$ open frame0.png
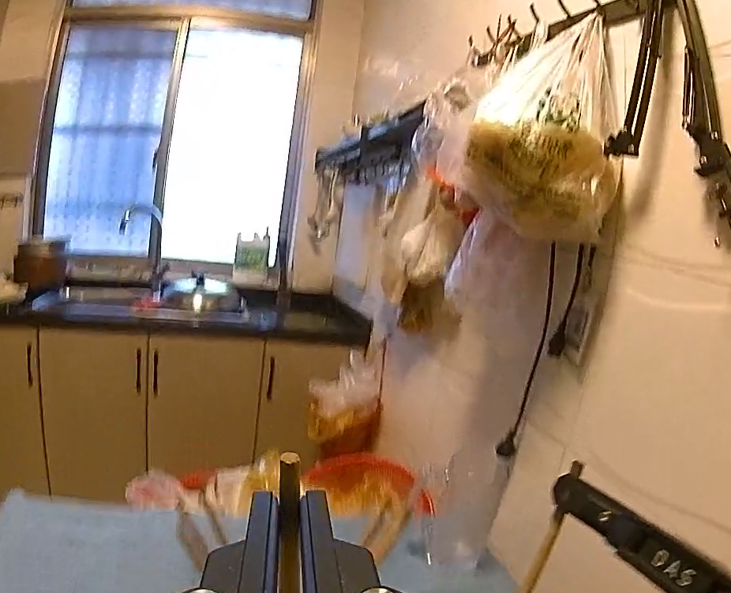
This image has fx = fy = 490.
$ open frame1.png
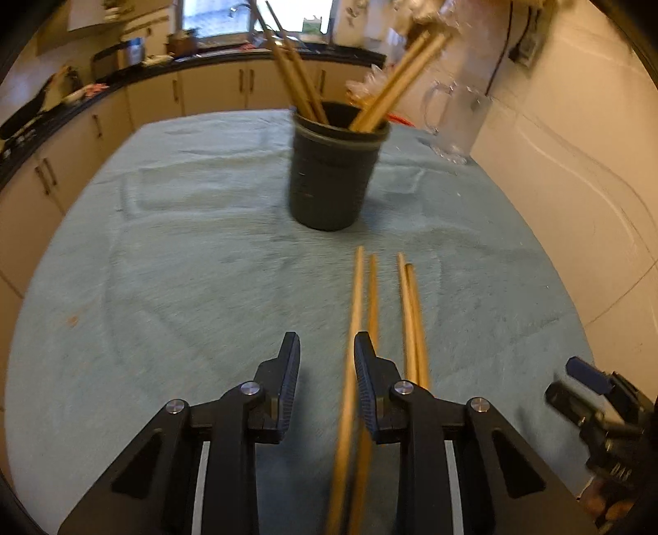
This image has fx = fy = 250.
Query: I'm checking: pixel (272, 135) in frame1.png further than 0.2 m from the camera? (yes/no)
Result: yes
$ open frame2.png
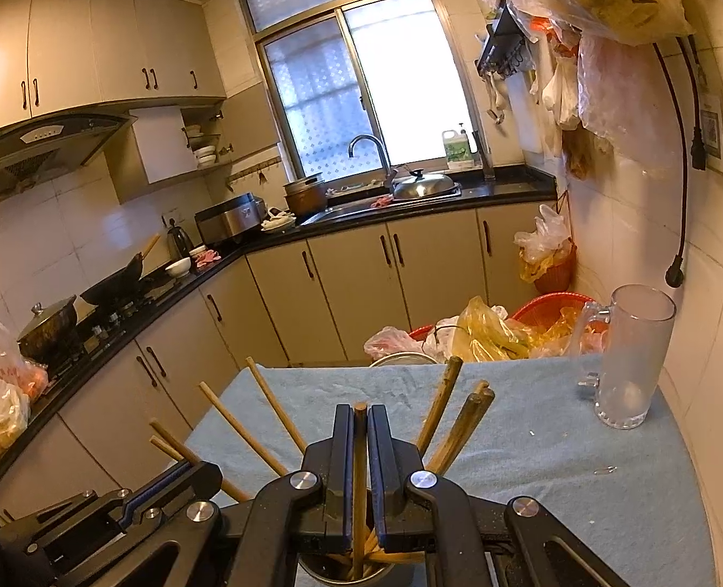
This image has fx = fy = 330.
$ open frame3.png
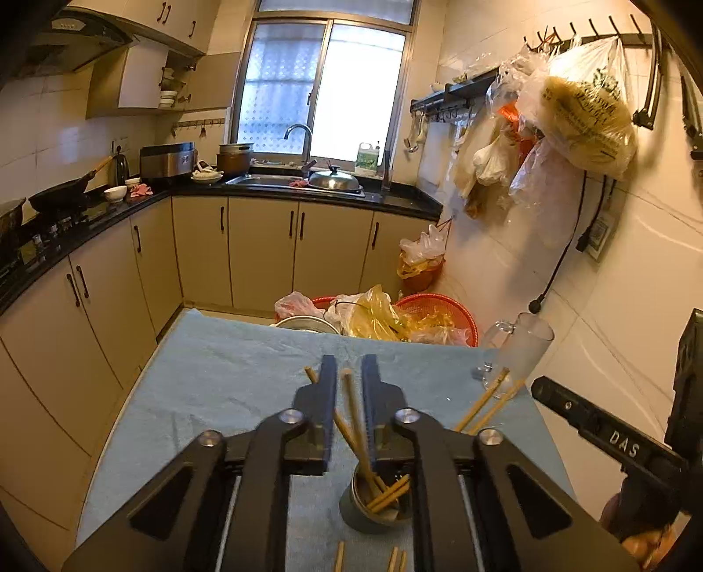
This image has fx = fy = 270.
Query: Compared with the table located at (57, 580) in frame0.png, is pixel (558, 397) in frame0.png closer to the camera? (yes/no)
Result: no
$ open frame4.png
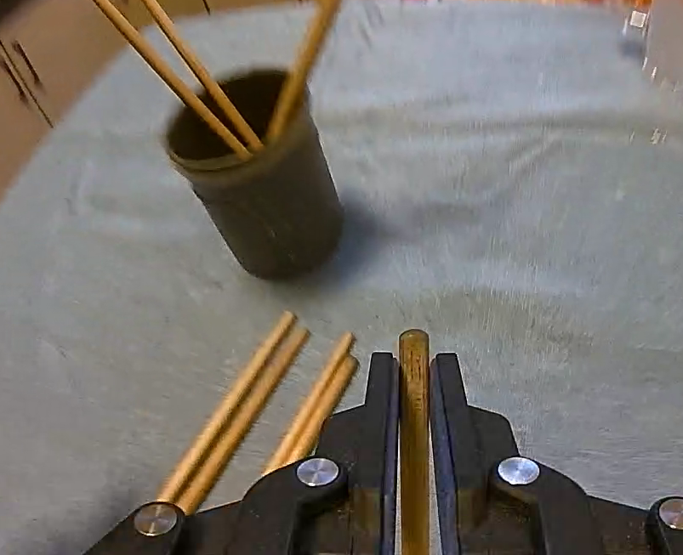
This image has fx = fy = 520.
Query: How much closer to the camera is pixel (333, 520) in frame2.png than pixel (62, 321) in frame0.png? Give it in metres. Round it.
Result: 1.2 m
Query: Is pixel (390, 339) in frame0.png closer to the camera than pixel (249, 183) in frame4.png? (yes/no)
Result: no
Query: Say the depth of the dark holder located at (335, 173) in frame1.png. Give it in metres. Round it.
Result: 0.2 m
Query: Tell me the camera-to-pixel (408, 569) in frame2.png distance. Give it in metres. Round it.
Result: 0.2 m
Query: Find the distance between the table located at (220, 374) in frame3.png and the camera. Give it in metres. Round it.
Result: 0.4 m
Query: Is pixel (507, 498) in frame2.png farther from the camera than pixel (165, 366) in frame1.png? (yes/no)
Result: yes
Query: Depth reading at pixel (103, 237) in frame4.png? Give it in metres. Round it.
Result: 0.4 m
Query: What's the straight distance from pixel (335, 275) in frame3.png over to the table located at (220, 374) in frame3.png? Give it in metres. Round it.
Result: 1.1 m
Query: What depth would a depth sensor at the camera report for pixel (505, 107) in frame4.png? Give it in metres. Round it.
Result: 0.4 m
